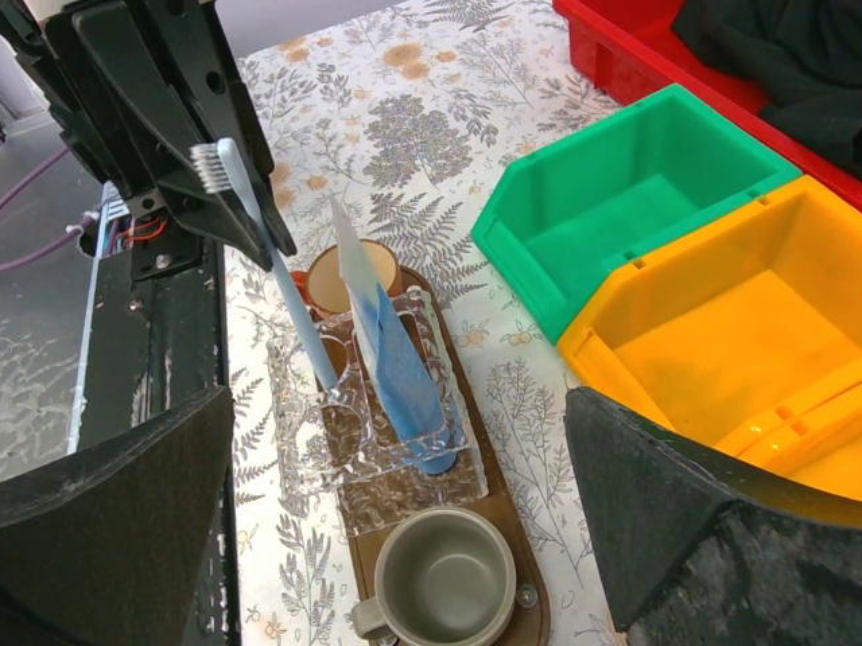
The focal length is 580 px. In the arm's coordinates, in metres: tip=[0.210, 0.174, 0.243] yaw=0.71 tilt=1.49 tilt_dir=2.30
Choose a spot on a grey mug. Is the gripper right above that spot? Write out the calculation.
Grey mug: at (441, 604)
Spot straight below the gripper: (483, 575)
Error right in the image: about -0.023 m
Error up in the image: about -0.013 m
Image right, in the arm's axes = (cos(yaw), sin(yaw)) = (cos(0.71), sin(0.71)) = (0.758, 0.652)
Image up, in the arm's axes = (-sin(yaw), cos(yaw)) = (-0.652, 0.758)
Move = error right * image right + error up * image up = -0.023 * (0.758, 0.652) + (-0.013) * (-0.652, 0.758) = (-0.009, -0.025) m
Target = tip + move = (0.210, 0.174) + (-0.009, -0.025) = (0.201, 0.149) m
Distance to move = sqrt((-0.009)^2 + (-0.025)^2) = 0.027 m
Lined up (within 0.02 m)? 0.027 >= 0.02, so no
